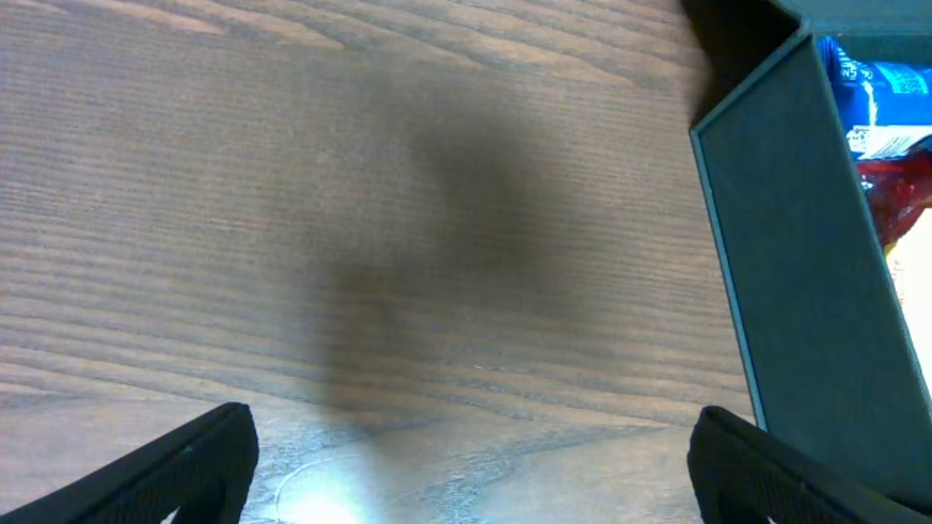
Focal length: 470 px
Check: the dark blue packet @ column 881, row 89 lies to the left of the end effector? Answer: No.
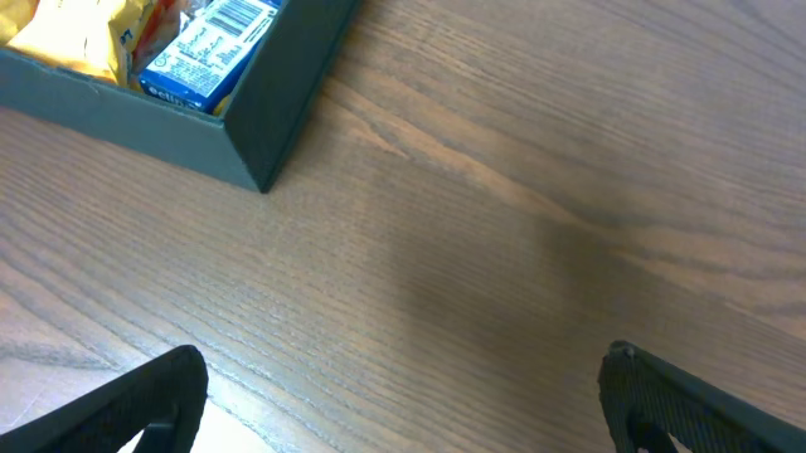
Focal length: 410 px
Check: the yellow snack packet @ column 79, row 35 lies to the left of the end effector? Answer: Yes.
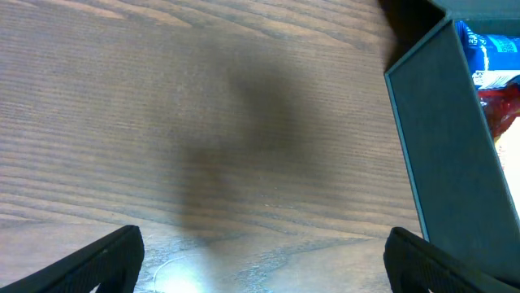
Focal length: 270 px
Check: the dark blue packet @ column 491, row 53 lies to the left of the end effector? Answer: No.
